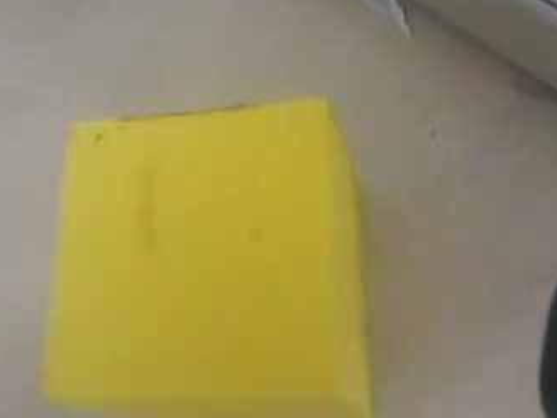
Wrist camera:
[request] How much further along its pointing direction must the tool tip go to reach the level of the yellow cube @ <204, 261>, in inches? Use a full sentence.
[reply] Looking down the gripper's axis, the fingertips are behind the yellow cube @ <204, 261> by 1.9 in.
